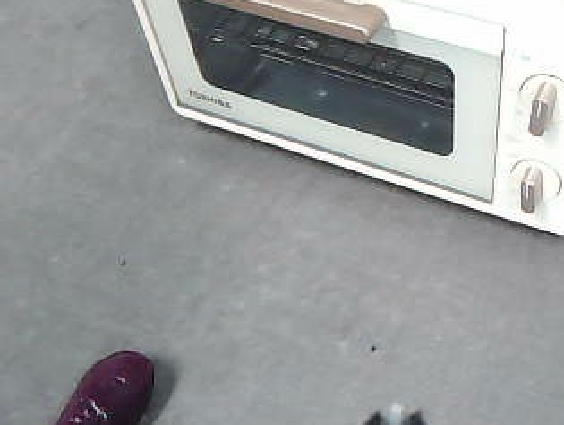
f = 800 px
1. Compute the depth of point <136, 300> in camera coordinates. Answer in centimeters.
64.0 centimeters.
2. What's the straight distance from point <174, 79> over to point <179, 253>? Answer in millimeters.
153 millimeters.
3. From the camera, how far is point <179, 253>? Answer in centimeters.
66.4 centimeters.
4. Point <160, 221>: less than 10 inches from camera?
No.
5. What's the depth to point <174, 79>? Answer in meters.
0.714 meters.
